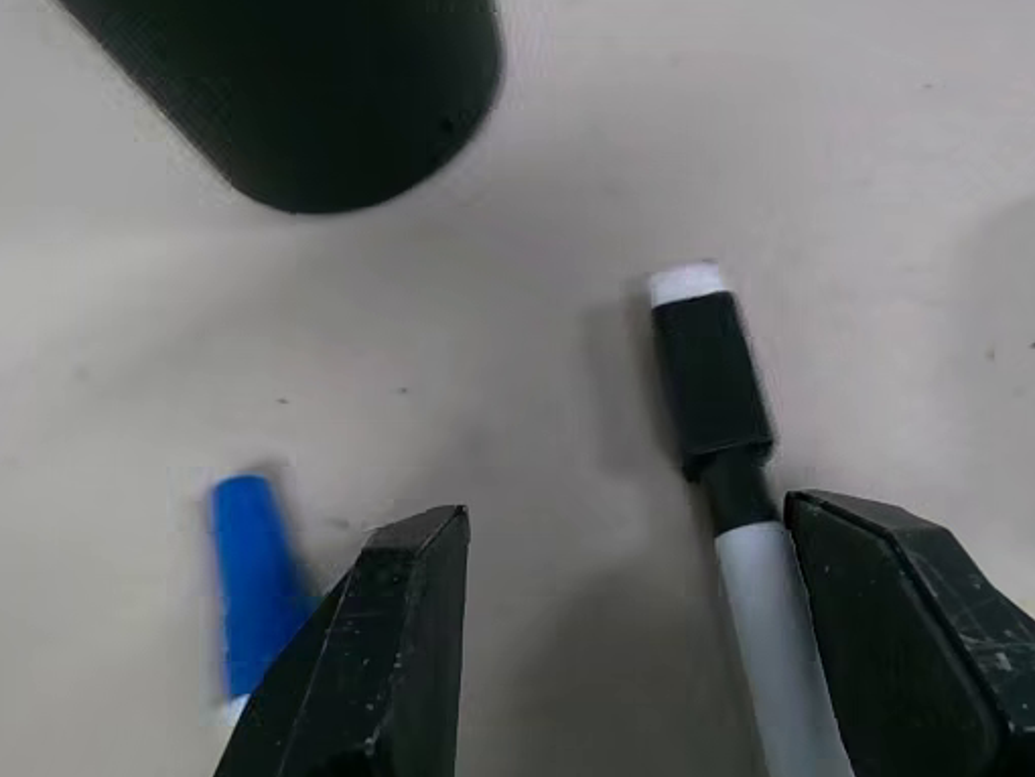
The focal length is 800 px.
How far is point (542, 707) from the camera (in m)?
0.109
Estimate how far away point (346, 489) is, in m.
0.127
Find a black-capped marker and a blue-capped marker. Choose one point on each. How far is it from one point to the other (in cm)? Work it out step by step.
Black-capped marker: pixel (731, 475), depth ≈ 11.2 cm
Blue-capped marker: pixel (250, 577), depth ≈ 12.1 cm
Offset across the image ≈ 7.2 cm
Depth offset = 12.1 − 11.2 = 0.9 cm
Straight-line distance = √(offset across the image² + depth offset²) = √(7.2² + 0.9²) = 7.3 cm
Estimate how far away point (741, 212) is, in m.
0.132
